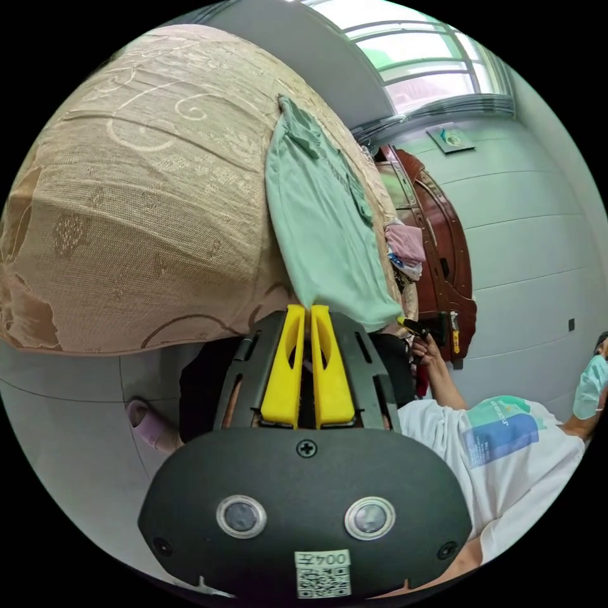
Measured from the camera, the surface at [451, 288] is 119 centimetres away.
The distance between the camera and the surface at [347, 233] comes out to 42 centimetres.
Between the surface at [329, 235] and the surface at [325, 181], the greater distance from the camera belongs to the surface at [325, 181].
